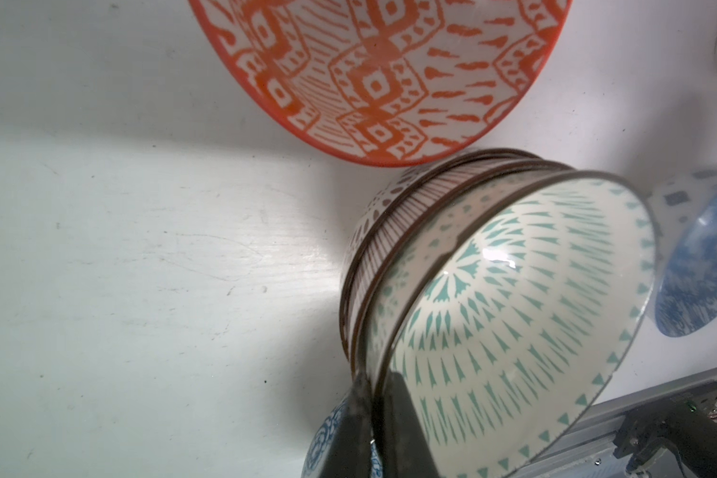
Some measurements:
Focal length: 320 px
Input: In a straight line, how far is the orange geometric bowl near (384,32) from the fingertips?
Output: 0.124 m.
